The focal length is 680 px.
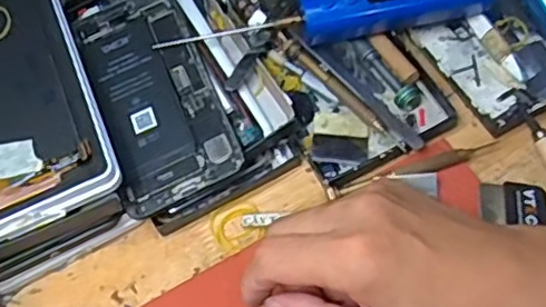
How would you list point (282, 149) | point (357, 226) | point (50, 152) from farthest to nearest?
point (282, 149) > point (50, 152) > point (357, 226)

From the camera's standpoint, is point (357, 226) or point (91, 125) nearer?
point (357, 226)

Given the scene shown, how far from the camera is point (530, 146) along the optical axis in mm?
410

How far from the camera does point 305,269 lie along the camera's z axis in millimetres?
312

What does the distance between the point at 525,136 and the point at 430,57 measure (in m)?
0.084

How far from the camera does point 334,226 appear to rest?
0.315m

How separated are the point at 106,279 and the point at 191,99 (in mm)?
120

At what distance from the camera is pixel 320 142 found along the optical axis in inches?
17.02

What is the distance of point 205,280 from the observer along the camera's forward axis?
1.315 feet

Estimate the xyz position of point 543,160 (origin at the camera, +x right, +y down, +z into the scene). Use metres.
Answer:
(0.165, 0.005, 0.405)

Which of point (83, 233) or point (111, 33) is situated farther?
point (111, 33)

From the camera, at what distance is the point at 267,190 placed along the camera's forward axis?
43.4cm

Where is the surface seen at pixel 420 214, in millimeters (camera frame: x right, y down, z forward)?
(72, 29, 327)

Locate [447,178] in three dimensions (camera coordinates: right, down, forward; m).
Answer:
(0.107, 0.015, 0.410)

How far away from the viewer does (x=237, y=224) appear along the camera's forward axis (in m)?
0.420

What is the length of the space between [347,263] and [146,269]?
0.516 ft

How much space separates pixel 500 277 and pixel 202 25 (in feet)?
0.865

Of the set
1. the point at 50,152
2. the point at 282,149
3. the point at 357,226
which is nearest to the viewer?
the point at 357,226

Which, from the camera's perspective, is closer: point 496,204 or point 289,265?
point 289,265

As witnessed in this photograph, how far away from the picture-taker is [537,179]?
0.409m

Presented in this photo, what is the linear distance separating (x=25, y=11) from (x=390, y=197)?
0.916 feet

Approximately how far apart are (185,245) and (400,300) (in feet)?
0.532

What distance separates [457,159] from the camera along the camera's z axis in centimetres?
41.1
